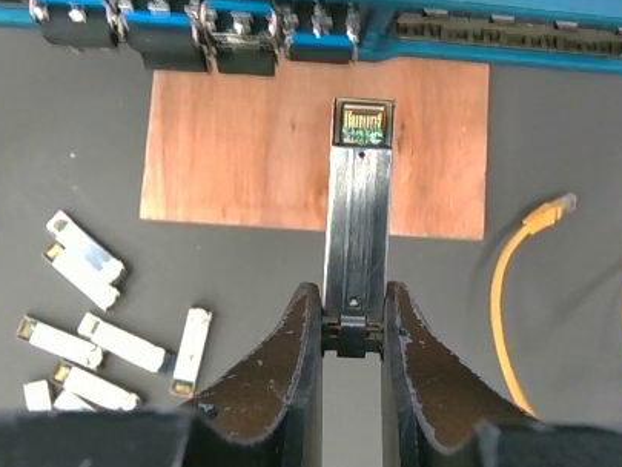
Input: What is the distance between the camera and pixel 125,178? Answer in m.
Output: Looks like 0.397 m.
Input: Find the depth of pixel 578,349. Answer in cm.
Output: Approximately 39.6 cm.
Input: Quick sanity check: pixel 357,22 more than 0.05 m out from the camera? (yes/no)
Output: Yes
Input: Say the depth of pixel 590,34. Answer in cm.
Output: 12.2 cm or so.
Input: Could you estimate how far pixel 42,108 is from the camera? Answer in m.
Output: 0.400 m or so.
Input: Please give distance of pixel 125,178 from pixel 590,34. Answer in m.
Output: Straight line: 0.328 m.
